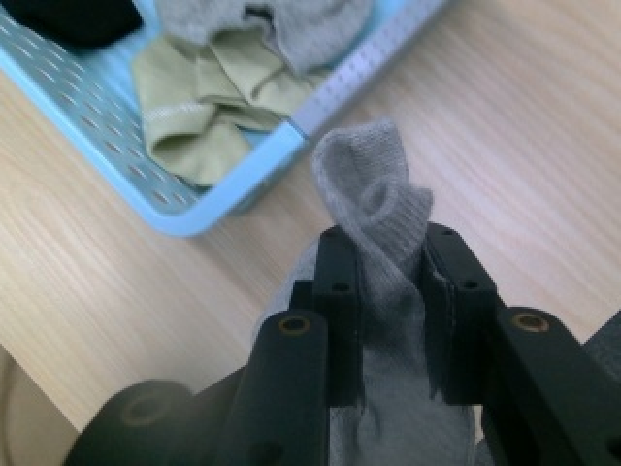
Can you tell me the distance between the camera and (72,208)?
26.8cm

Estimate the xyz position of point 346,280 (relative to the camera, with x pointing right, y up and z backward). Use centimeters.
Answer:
(0.7, -0.9, -8.0)

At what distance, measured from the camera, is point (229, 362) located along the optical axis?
25.3 cm

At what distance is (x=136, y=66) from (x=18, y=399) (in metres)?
0.293

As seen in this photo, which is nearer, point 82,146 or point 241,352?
point 82,146

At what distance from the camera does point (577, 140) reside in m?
0.222

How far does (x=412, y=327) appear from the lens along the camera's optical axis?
93 millimetres

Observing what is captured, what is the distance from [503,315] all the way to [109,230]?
0.248 meters

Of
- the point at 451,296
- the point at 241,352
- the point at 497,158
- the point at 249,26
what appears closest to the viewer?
the point at 451,296

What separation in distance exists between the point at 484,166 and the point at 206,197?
0.505ft

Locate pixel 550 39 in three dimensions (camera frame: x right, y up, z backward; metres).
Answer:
(0.135, 0.109, -0.224)

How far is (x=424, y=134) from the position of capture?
235 millimetres

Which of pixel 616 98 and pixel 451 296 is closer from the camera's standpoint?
pixel 451 296

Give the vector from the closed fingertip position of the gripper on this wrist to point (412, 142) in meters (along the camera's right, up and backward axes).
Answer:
(0.039, 0.058, -0.125)

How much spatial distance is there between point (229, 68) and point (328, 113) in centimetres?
9.7

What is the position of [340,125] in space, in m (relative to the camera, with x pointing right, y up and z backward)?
(0.018, 0.062, -0.243)

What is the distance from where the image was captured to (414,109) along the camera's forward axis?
0.774 ft

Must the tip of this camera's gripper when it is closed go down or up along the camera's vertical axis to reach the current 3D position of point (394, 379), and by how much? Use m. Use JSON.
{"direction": "down", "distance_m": 0.027}

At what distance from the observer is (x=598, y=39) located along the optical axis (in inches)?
8.67

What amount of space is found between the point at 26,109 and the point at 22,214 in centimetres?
6.4

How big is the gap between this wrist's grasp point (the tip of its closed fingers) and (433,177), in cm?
13.9

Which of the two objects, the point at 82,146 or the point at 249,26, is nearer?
the point at 82,146

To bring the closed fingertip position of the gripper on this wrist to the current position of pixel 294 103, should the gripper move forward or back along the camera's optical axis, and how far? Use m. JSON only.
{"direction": "forward", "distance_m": 0.114}

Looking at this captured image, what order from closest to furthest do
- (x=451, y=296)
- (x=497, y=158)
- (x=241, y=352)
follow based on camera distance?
(x=451, y=296) → (x=497, y=158) → (x=241, y=352)

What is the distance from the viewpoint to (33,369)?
273 mm

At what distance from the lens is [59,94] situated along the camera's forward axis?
189 millimetres

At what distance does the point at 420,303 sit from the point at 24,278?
0.881ft
